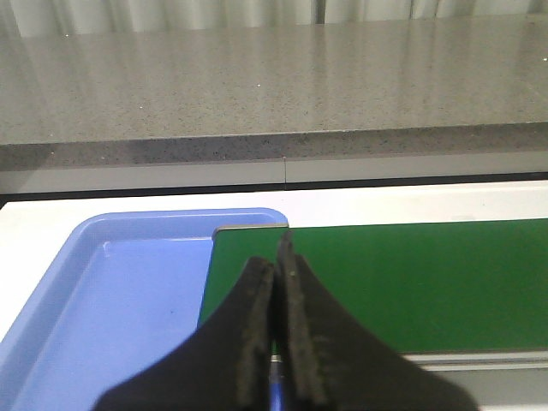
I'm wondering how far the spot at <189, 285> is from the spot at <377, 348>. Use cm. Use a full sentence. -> The actual distance between the spot at <377, 348> and the spot at <189, 285> is close to 41.8 centimetres.
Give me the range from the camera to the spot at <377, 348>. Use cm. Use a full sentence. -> The depth of the spot at <377, 348> is 6.8 centimetres.
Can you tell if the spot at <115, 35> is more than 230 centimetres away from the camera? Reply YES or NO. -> NO.
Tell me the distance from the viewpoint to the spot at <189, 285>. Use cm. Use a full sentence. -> The spot at <189, 285> has a depth from the camera of 46.4 centimetres.
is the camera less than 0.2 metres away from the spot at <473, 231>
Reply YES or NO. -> NO.
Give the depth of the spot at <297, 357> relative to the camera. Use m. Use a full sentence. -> The estimated depth of the spot at <297, 357> from the camera is 0.076 metres.
